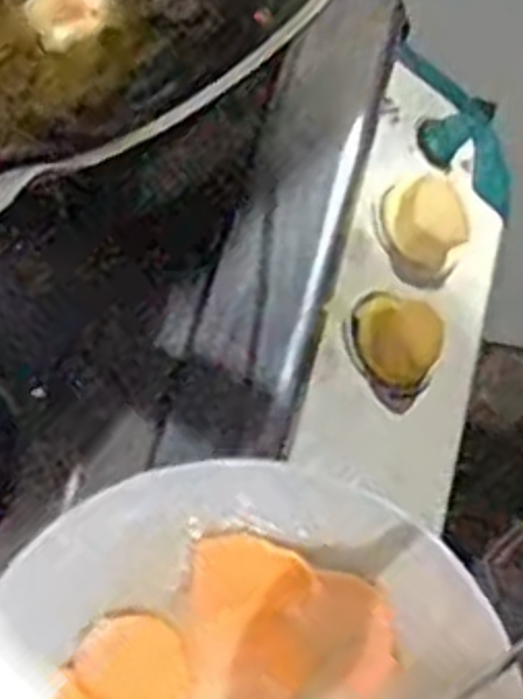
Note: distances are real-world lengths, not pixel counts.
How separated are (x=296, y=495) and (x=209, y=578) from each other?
3.8 cm

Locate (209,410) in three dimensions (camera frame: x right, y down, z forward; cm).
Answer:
(-2.5, 3.0, 61.2)

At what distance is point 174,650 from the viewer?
38.9 cm

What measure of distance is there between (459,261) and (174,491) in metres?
0.41

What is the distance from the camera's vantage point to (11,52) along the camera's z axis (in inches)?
27.42

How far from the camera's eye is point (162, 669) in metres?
0.39

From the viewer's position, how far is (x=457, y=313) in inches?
29.95

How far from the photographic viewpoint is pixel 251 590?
0.39m

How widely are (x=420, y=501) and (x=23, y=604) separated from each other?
345mm

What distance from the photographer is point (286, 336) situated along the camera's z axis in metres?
0.63

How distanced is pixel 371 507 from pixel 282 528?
29 millimetres

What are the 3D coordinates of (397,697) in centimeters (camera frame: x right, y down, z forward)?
(4.3, 10.9, 38.2)

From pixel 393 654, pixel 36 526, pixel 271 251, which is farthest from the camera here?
pixel 271 251

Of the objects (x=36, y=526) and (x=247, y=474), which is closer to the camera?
(x=247, y=474)

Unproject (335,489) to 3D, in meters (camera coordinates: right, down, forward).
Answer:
(0.024, 0.045, 0.396)

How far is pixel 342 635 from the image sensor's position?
0.39 m

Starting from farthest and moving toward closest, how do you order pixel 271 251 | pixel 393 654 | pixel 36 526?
pixel 271 251, pixel 36 526, pixel 393 654

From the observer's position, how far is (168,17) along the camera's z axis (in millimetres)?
698

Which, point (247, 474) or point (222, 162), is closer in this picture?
point (247, 474)

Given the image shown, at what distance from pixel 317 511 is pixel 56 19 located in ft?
1.31

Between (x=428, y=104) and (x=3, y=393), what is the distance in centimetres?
33.3

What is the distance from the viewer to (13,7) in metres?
0.71

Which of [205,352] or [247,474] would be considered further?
[205,352]
